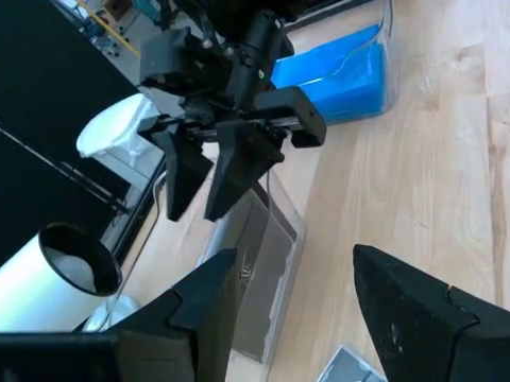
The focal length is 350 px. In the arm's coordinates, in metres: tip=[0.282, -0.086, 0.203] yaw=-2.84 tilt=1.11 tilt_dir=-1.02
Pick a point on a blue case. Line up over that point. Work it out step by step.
Blue case: pixel (336, 70)
Spot straight below the gripper: below the image
Gap right in the image: about 0.013 m
Gap up in the image: about 0.380 m
Image right, in the arm's axes = (cos(yaw), sin(yaw)) = (cos(-2.84), sin(-2.84)) = (-0.955, -0.297)
Image up, in the arm's axes = (-sin(yaw), cos(yaw)) = (0.297, -0.955)
Move = gap right * image right + gap up * image up = 0.013 * (-0.955, -0.297) + 0.380 * (0.297, -0.955) = (0.100, -0.367) m
Target = tip + move = (0.282, -0.086) + (0.100, -0.367) = (0.382, -0.453) m
Distance to move = sqrt(0.100^2 + (-0.367)^2) = 0.380 m
Already lined up (within 0.02 m)? 0.380 >= 0.02, so no
